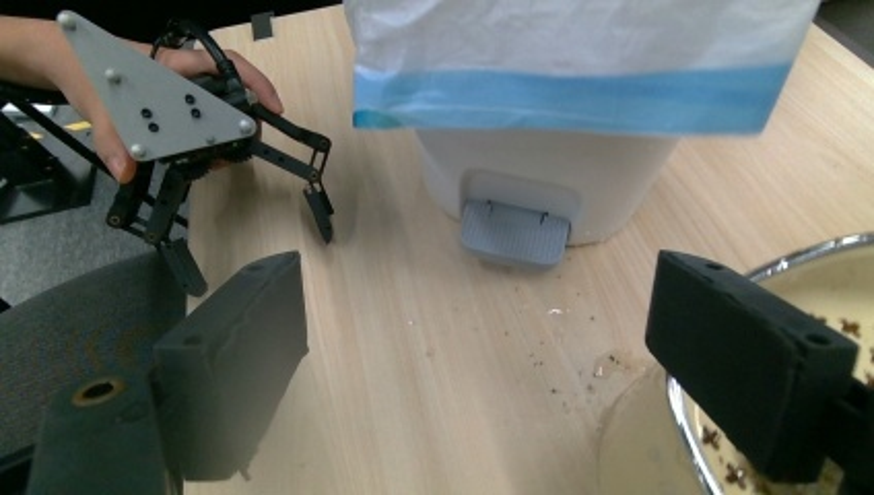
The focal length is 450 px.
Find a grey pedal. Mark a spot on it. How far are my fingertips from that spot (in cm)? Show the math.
Where the fingertips would meet: pixel (471, 273), depth: about 11.2 cm
Grey pedal: pixel (516, 234), depth: about 28.9 cm
Forward = object depth - fingertip depth = 28.9 - 11.2 = 17.7 cm
Right of the fingertips: about 4.3 cm
Down from the fingertips: about -1.5 cm
Total distance = sqrt(forward^2 + right^2 + down^2) = sqrt(17.7^2 + 4.3^2 + (-1.5)^2) = 18.3 cm
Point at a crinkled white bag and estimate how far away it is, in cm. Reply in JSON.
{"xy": [576, 52], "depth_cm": 14.2}
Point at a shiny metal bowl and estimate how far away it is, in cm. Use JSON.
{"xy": [815, 269], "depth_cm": 16.4}
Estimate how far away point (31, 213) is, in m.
1.199
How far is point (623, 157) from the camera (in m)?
0.232
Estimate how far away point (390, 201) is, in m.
0.345
